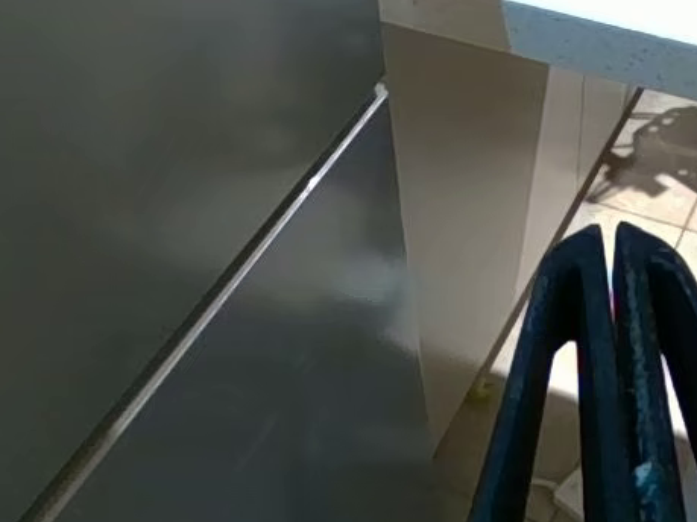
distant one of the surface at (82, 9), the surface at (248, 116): The surface at (248, 116).
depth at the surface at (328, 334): 0.584 meters.
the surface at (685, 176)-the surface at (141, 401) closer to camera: The surface at (141, 401).
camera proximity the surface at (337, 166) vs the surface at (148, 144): The surface at (148, 144).
